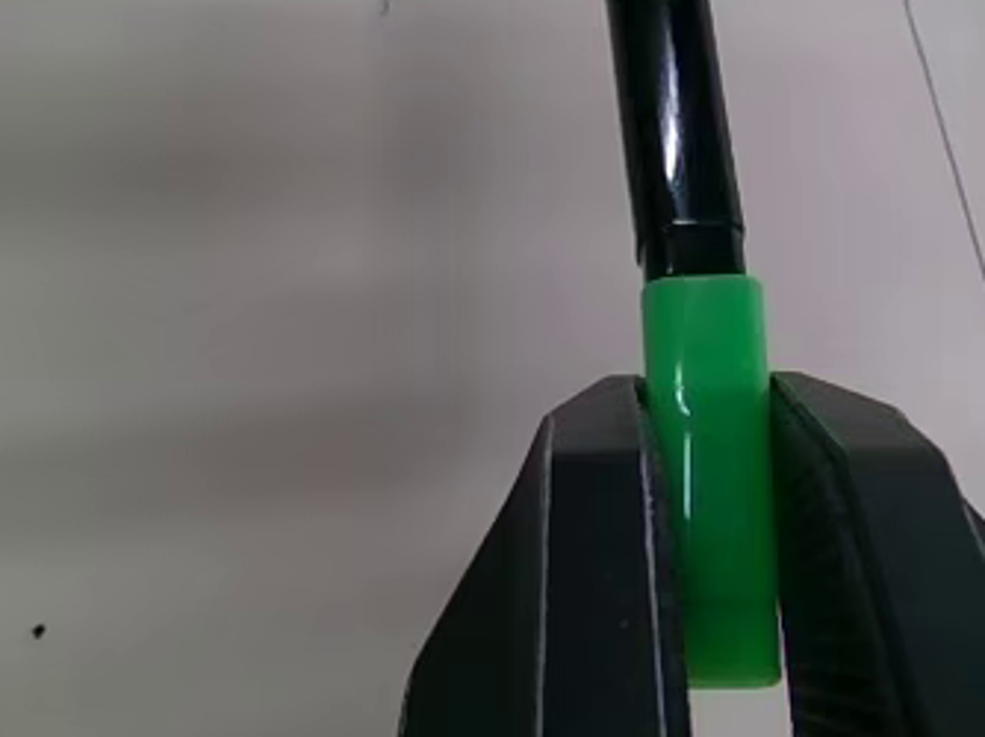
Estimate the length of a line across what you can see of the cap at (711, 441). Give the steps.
Actual size: about 3.3 cm
Edges: (701, 278), (726, 684)
Apparent size = sqrt((726 - 701)^2 + (684 - 278)^2) = 407 px
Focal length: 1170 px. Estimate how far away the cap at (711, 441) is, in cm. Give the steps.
Distance = focal length * actual size / apparent size = 1170 * 3.3 / 407 = 9.5 cm
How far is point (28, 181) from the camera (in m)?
0.168
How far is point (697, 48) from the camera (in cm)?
11.1
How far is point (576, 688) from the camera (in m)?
0.063
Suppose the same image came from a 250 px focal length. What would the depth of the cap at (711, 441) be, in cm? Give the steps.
Distance = focal length * actual size / apparent size = 250 * 3.3 / 407 = 2.0 cm
